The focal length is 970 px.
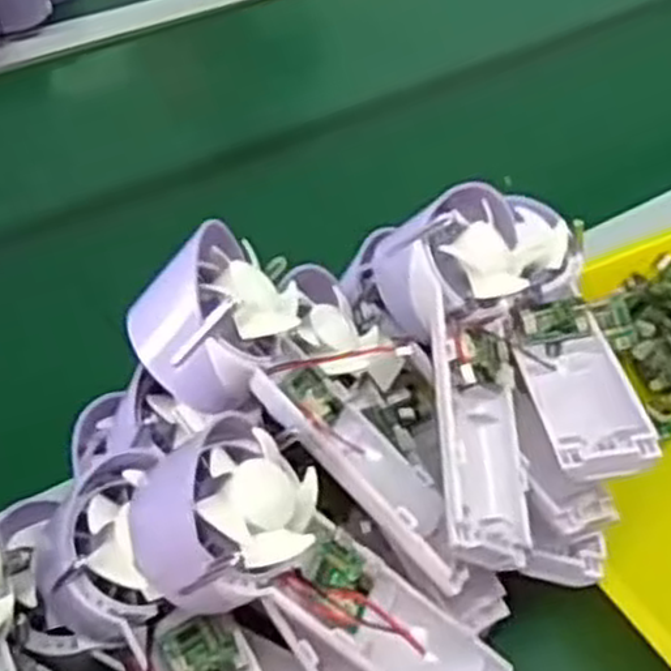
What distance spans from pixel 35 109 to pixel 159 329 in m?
0.55

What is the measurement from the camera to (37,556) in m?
0.39

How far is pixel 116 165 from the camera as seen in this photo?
0.95m

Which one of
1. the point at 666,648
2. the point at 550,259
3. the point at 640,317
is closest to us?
the point at 666,648

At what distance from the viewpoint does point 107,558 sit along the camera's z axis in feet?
1.19

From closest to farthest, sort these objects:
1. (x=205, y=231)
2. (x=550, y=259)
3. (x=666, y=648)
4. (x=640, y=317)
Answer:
(x=205, y=231), (x=666, y=648), (x=550, y=259), (x=640, y=317)

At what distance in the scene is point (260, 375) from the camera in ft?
1.26

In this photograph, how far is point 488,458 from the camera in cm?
42.8

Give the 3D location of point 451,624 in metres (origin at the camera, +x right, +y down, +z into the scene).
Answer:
(0.045, 0.116, 0.397)

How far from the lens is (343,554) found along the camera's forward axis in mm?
378

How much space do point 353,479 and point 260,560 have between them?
2.55 inches

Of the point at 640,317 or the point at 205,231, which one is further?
the point at 640,317

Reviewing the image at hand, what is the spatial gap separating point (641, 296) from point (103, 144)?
0.57 meters

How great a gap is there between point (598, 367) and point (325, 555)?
0.544ft

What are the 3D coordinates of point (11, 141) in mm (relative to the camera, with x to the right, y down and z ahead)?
(-282, -169, 814)

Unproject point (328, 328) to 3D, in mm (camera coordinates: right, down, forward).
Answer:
(-4, -3, 441)

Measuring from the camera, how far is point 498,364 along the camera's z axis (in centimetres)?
44.9

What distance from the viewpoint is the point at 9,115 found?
2.680 ft

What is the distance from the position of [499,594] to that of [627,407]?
0.319 ft

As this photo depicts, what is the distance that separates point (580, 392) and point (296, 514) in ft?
0.53

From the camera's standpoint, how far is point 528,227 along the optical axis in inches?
20.32

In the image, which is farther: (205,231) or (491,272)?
(491,272)
